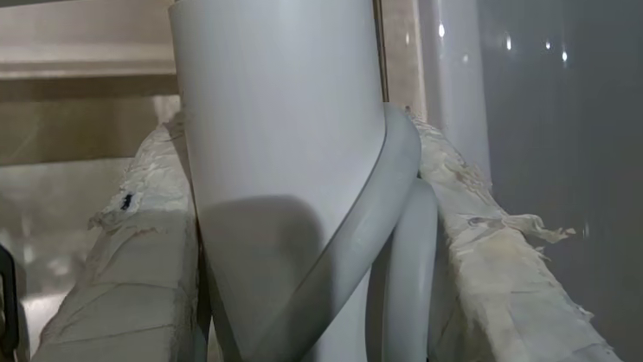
Which lies at a shorter distance from the camera: point column 405, row 6 or point column 85, row 151?
Answer:
point column 405, row 6
Give me the depth of point column 46, row 295. Answer in centimeters. Number only.
Answer:
92.4
Compare the depth of point column 151, row 112 and point column 437, row 19. Which is farther?
Answer:
point column 151, row 112
How much distance separates the camera from point column 106, row 119 (centimeters)? Number only.
Answer:
97.1
How far would I have to move to get from point column 106, row 119 to point column 46, row 295 in a straight line (centimeters)? Number only.
Answer:
32.7
What's the camera depth reading for point column 18, row 242 (centimeters)? Number only.
Answer:
90.4
